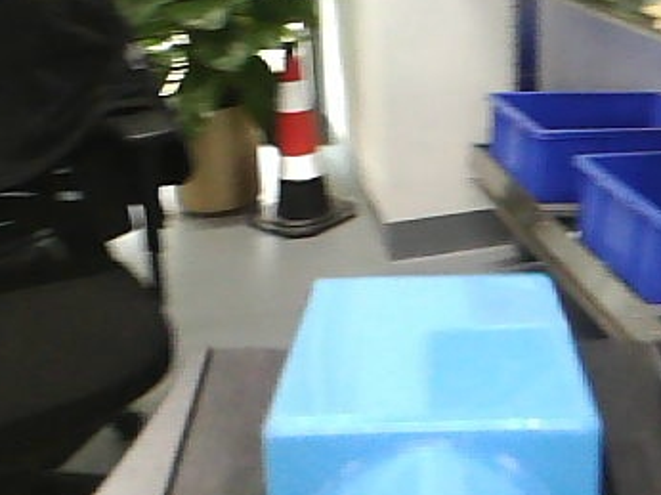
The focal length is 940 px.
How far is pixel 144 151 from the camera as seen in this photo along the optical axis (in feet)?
5.024

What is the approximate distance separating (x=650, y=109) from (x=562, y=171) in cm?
40.9

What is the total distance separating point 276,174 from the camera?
2.910 meters

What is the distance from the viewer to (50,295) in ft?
4.999

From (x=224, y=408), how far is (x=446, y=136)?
7.536 ft

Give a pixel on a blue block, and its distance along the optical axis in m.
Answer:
[438,398], 0.090 m

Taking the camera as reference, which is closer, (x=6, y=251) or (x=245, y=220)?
(x=6, y=251)

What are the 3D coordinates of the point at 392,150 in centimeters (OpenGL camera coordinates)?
(14.8, 23.4, -236.9)

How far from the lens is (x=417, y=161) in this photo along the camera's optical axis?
7.824ft

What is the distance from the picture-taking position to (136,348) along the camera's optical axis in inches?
53.64

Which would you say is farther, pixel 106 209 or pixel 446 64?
pixel 446 64

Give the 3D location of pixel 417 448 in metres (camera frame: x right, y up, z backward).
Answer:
(0.008, -0.017, -0.086)

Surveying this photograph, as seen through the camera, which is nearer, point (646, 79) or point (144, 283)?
point (144, 283)

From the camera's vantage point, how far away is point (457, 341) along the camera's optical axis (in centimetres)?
9.8

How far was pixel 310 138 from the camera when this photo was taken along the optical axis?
268.5 centimetres

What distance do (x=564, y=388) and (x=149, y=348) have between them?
1309mm

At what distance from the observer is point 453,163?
2.394 m
